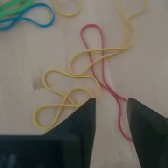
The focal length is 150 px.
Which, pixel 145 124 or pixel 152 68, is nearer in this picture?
pixel 145 124

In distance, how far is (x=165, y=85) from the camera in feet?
0.562

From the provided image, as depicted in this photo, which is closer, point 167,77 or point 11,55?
point 167,77

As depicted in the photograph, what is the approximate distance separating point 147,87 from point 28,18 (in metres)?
0.173

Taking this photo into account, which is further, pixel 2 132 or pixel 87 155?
pixel 2 132

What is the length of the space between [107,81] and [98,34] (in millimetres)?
62

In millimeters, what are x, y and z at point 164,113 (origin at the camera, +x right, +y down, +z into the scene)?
(93, 33, 166)

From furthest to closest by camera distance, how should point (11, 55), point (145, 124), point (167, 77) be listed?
point (11, 55)
point (167, 77)
point (145, 124)

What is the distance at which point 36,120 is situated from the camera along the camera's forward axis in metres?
0.177

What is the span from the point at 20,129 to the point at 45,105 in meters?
0.039

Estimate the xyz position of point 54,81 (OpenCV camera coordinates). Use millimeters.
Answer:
(-34, -3, 183)

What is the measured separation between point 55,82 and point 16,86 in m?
0.047

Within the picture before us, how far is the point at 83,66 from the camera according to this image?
7.23 inches

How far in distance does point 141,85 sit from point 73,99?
0.266ft

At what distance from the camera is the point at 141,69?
6.98 inches

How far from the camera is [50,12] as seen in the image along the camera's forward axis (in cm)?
20.1

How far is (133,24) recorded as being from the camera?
0.189m

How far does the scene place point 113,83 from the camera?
17.7 centimetres

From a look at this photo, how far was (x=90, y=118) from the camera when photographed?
8.0 centimetres

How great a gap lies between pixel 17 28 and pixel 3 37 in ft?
0.068

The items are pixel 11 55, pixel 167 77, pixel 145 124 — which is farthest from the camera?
pixel 11 55

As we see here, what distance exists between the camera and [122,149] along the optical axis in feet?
0.535

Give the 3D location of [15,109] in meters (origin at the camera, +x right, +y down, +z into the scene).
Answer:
(-0.079, 0.029, 0.181)
